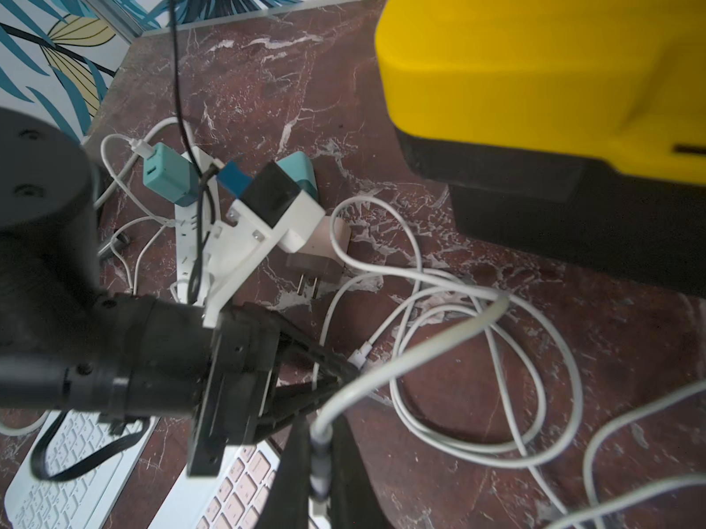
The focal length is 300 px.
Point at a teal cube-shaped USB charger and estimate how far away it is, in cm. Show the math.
Location: (170, 177)
Edges: (160, 195), (183, 157)
Size in pixels = √((183 - 160)² + (195 - 157)²) = 44 px
Physical size ≈ 4.2 cm
Distance = focal length × physical size / size in pixels = 300 × 4.2 / 44 = 28.6 cm
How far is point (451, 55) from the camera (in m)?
0.07
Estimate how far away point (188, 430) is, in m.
0.27
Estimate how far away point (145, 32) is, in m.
0.60
